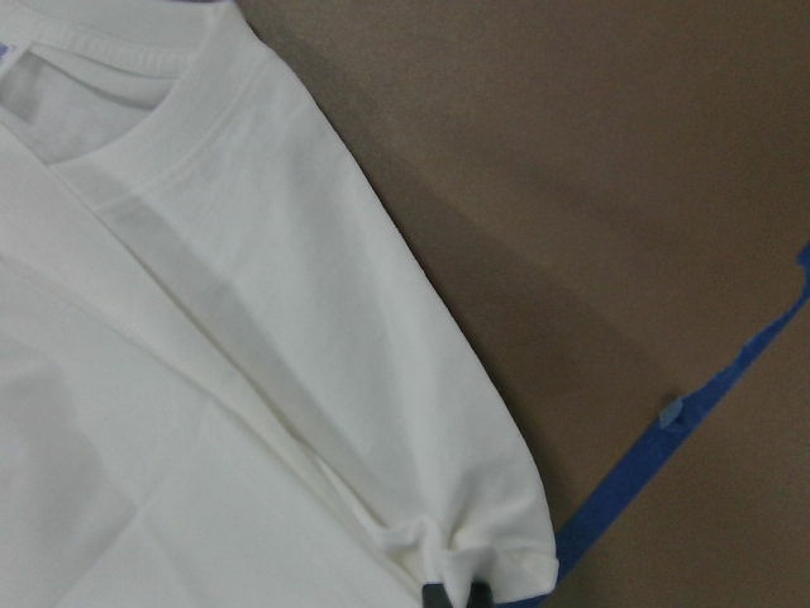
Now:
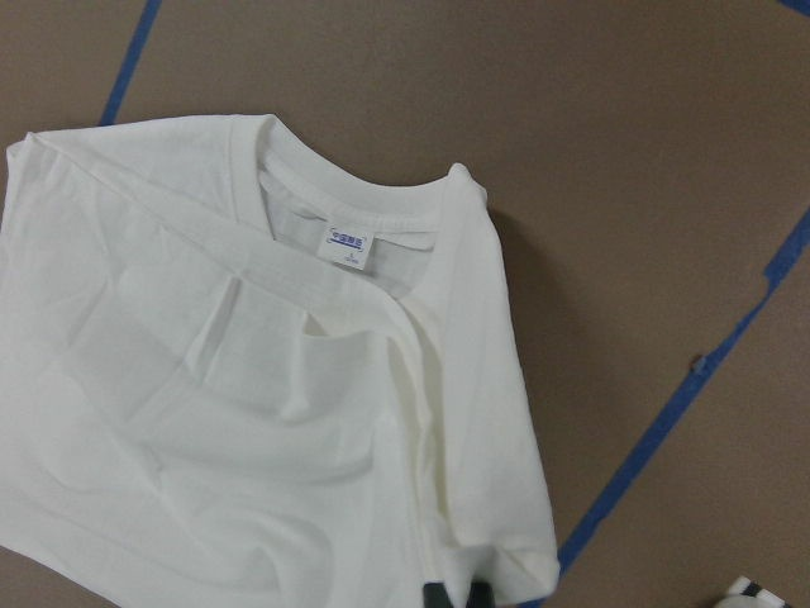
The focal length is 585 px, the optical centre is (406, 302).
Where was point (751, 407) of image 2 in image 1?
[754, 502]
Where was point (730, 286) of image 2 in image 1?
[736, 278]
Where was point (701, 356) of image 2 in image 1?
[675, 398]
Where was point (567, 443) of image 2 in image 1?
hidden
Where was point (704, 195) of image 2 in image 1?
[704, 113]
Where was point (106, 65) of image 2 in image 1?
out of view
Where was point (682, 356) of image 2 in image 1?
[641, 396]
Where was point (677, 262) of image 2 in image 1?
[647, 227]
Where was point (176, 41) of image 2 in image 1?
out of view
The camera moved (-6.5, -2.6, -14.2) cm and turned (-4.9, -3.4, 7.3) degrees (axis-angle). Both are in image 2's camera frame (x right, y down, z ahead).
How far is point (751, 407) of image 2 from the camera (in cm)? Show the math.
In image 1: (754, 502)
Lens distortion: small
Without the rotation = (754, 502) rotated by (4.9, 3.4, -7.3) degrees = (814, 406)
Disparity in x = 814 - 751 = 63 px
Pixels from centre = 814 - 406 = 408 px
Depth = (focal length * move right - pixels from centre * move ahead) / disparity = (585 * (-6.5) - 408 * (-14.2)) / 63 = (-3802.5 - (-5793.6)) / 63 = 1991.1 / 63 = 31.6 cm
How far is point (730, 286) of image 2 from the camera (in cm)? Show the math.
In image 1: (736, 278)
Lens distortion: small
Without the rotation = (736, 278) rotated by (4.9, 3.4, -7.3) degrees = (778, 180)
Disparity in y = 180 - 286 = -106 px
Pixels from centre = 180 - 302 = -122 px
Depth = (focal length * move down - pixels from centre * move ahead) / disparity = (585 * (-2.6) - (-122) * (-14.2)) / (-106) = (-1521 - 1732.4) / (-106) = -3253.4 / (-106) = 30.7 cm
